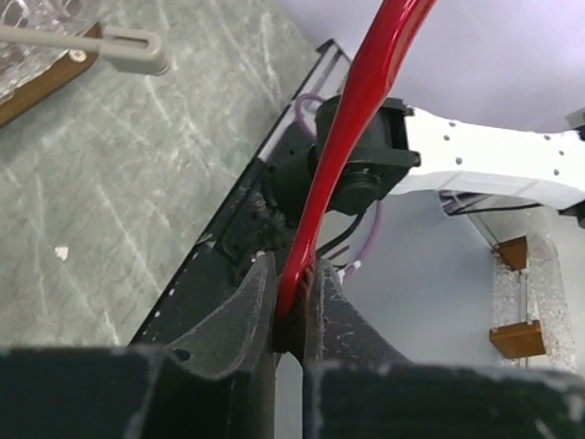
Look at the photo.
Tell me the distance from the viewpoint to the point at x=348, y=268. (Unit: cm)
I'd estimate 50.7 centimeters.

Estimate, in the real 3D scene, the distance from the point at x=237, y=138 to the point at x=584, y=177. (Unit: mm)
~321 millimeters

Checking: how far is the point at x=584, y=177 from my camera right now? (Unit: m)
Depth: 0.411 meters.

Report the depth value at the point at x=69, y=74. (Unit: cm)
It's about 34.3 centimeters away.

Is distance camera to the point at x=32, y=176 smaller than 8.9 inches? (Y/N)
N

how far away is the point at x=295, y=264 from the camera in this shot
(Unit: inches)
It's roughly 4.8 inches from the lens.

